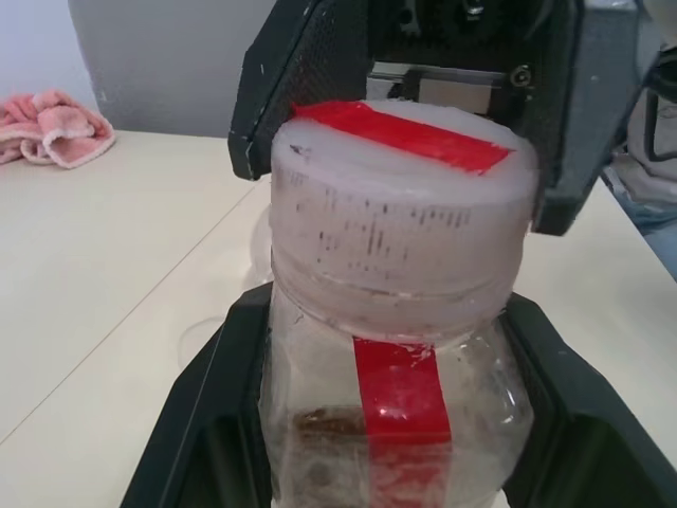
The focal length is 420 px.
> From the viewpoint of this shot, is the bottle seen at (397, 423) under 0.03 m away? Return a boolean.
False
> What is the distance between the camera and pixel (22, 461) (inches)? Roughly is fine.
8 in.
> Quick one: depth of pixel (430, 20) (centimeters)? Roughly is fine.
10 cm.
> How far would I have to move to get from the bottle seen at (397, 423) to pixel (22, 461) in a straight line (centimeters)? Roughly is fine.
24 cm.
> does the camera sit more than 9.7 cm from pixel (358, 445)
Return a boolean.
False
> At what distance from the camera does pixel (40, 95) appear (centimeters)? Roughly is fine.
54 cm.
